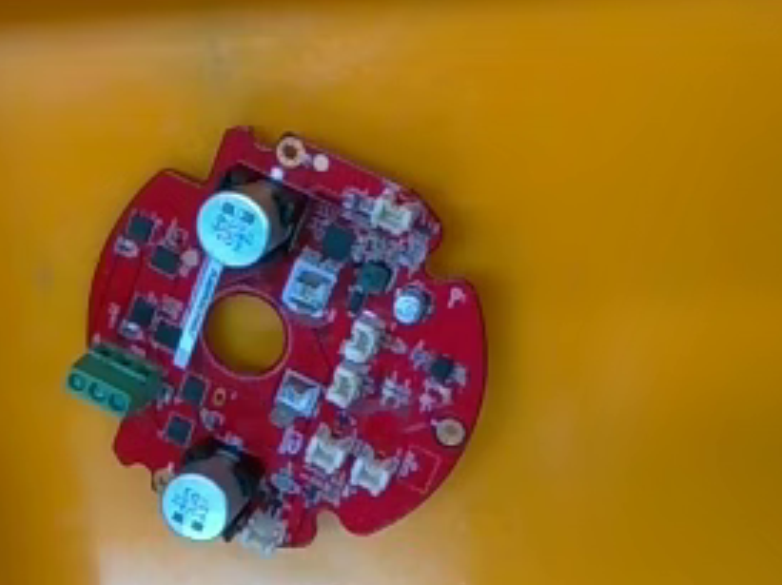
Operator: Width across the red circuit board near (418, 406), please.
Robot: 9.0 centimetres
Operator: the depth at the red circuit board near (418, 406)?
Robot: 24.3 centimetres
